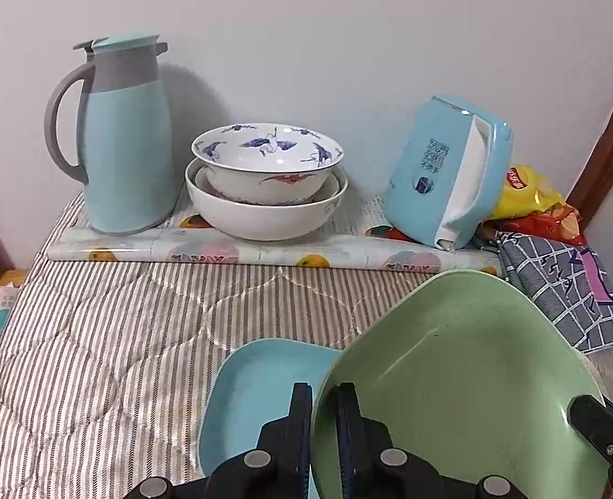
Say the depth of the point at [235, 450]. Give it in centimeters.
Around 21.9 cm.

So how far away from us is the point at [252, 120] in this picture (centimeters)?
Around 46.7 cm.

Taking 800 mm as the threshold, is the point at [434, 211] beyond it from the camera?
Nope.

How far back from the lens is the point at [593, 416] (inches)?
Around 4.2 in.

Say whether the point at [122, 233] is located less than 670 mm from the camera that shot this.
Yep.

